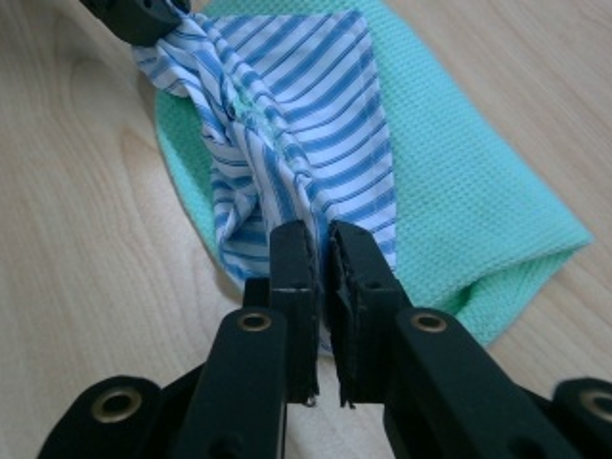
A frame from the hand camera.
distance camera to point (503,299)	149 millimetres
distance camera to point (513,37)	231 millimetres
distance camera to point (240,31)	165 millimetres
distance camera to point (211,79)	123 millimetres
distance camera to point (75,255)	132 millimetres
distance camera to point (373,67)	155 millimetres
